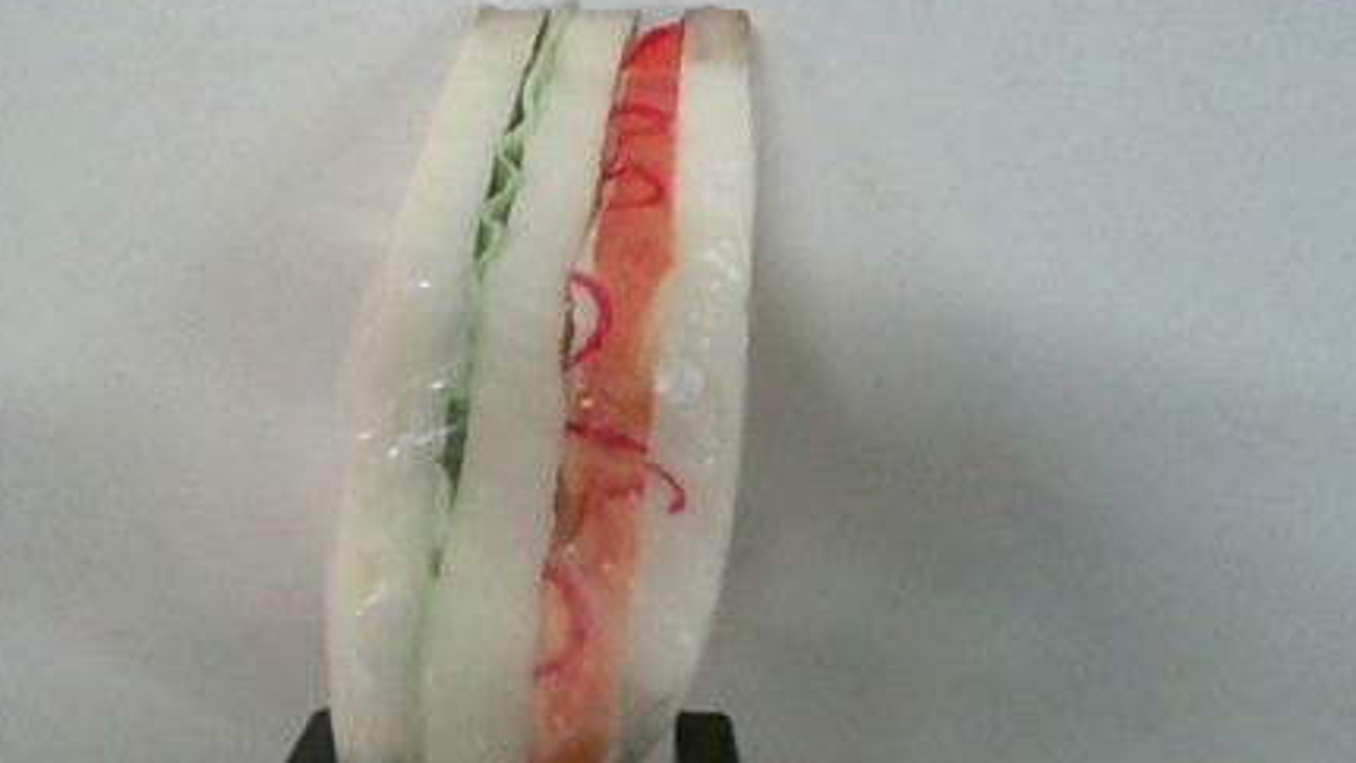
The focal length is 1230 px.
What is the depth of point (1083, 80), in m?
0.201
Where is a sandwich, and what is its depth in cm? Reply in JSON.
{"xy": [550, 461], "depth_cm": 13.9}
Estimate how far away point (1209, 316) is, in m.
0.209
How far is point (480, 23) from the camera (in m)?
0.198
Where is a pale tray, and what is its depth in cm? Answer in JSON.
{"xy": [1177, 238], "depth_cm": 20.6}
